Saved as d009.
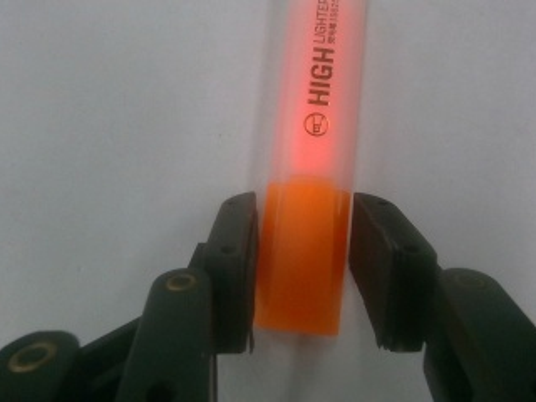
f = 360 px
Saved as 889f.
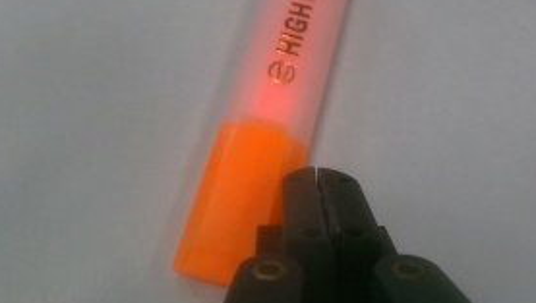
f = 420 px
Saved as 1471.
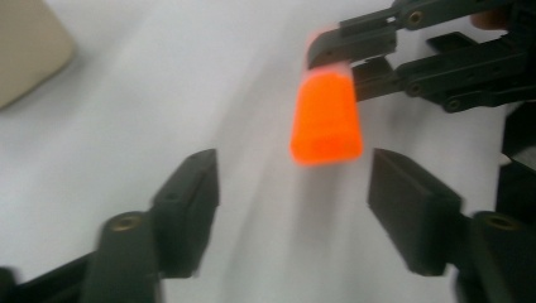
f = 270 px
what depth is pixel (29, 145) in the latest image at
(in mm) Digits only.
168
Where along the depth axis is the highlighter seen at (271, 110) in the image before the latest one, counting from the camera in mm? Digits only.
113
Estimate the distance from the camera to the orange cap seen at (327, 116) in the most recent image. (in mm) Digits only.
119
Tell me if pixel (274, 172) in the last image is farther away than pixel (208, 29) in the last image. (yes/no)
No
